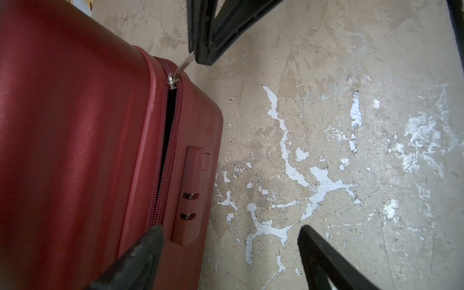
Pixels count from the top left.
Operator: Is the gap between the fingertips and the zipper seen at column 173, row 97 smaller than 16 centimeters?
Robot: Yes.
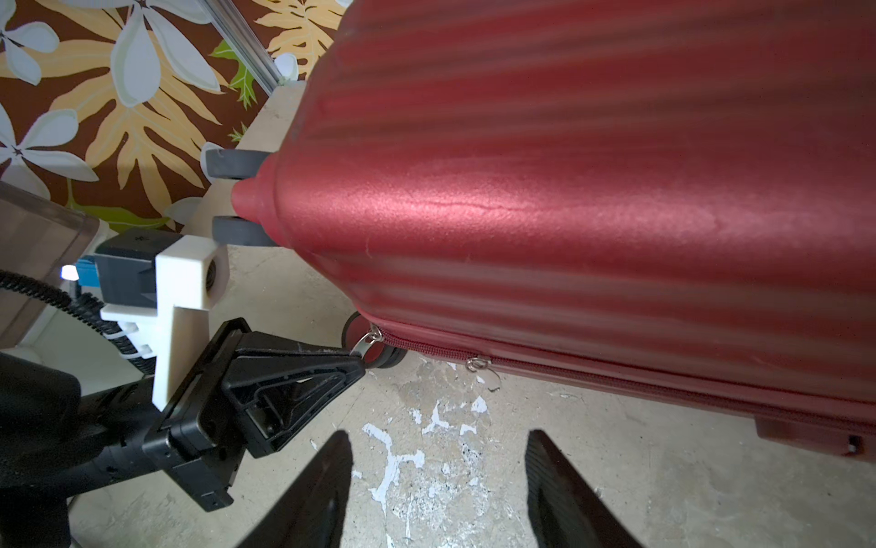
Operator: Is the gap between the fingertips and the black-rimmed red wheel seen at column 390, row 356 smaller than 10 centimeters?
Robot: No.
